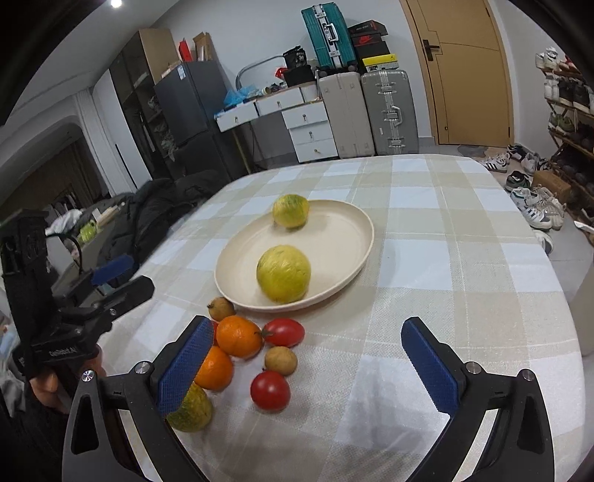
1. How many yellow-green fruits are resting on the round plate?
There are two yellow-green fruits on the plate.
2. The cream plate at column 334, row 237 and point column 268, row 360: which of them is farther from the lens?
the cream plate at column 334, row 237
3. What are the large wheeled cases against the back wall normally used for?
Carrying belongings when travelling
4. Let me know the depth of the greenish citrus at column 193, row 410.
0.124 m
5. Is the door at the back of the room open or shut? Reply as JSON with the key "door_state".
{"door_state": "shut"}
